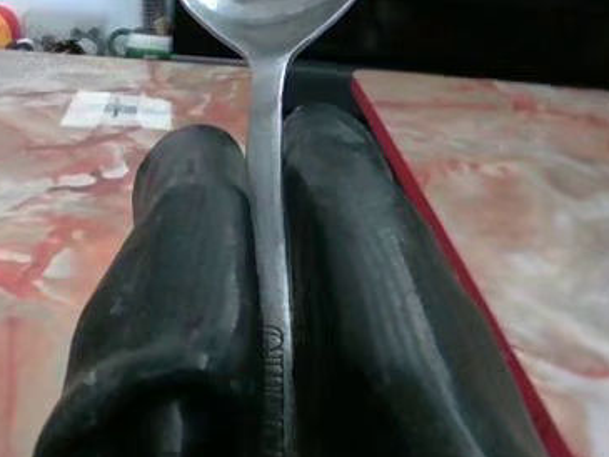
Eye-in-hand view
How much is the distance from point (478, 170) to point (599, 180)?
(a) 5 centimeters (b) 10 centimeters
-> (b) 10 centimeters
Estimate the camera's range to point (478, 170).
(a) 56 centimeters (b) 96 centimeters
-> (a) 56 centimeters
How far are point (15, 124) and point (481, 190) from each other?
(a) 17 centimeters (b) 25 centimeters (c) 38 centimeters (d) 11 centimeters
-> (c) 38 centimeters
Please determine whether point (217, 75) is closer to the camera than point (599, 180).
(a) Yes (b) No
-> (b) No
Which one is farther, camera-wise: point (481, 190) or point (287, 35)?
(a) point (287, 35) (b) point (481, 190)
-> (b) point (481, 190)
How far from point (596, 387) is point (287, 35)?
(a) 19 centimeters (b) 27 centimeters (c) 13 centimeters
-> (b) 27 centimeters
